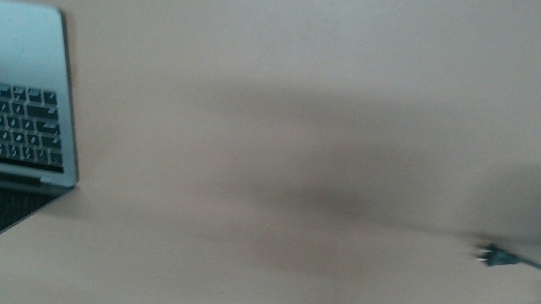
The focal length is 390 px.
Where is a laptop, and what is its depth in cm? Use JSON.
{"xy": [10, 121], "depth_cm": 47.5}
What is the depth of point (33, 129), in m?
0.48
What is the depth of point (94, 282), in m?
0.57
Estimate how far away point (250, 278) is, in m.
0.54
